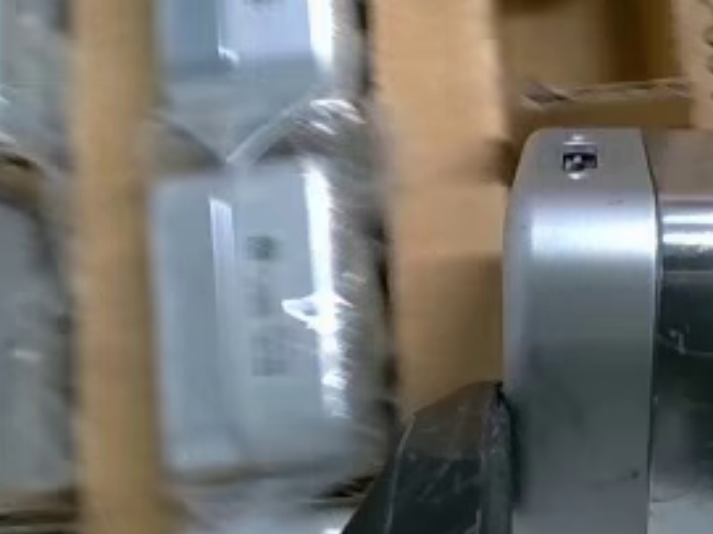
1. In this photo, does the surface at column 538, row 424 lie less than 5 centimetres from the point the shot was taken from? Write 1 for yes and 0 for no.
0
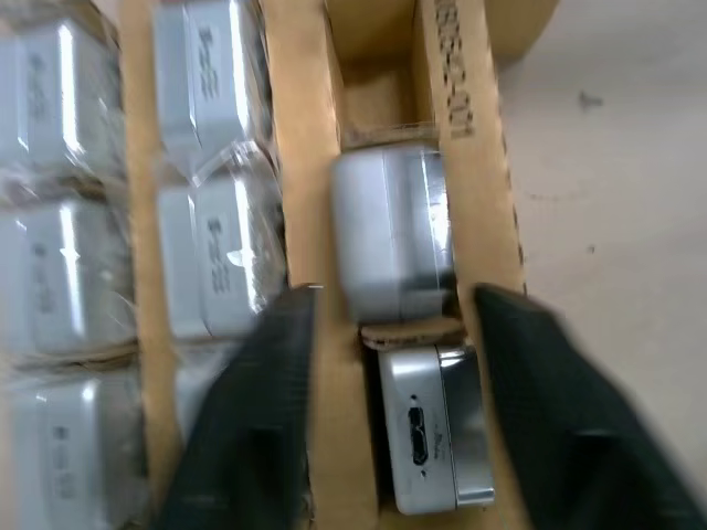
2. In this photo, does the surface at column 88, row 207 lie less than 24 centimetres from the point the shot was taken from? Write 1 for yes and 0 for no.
1
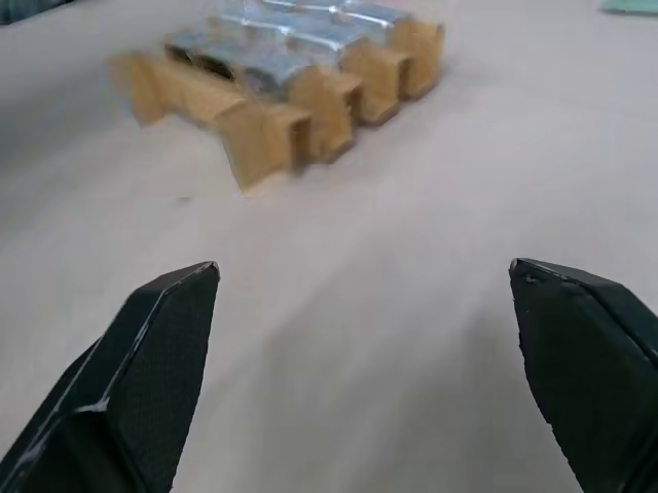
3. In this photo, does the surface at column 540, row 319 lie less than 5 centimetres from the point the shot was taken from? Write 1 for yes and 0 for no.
0
